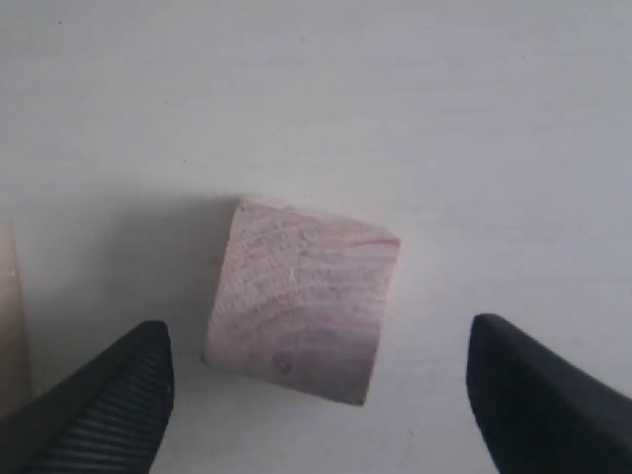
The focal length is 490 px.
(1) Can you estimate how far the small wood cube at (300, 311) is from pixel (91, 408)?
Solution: About 0.046 metres.
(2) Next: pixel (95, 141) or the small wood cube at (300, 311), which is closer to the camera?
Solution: The small wood cube at (300, 311).
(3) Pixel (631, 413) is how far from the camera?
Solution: About 0.078 metres.
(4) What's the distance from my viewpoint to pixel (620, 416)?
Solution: About 0.083 metres.
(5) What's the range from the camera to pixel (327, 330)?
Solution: About 0.116 metres.
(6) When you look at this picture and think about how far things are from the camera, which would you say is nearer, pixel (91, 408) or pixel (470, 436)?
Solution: Pixel (91, 408).
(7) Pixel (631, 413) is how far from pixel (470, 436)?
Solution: About 0.087 metres.
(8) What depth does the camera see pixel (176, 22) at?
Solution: About 0.152 metres.
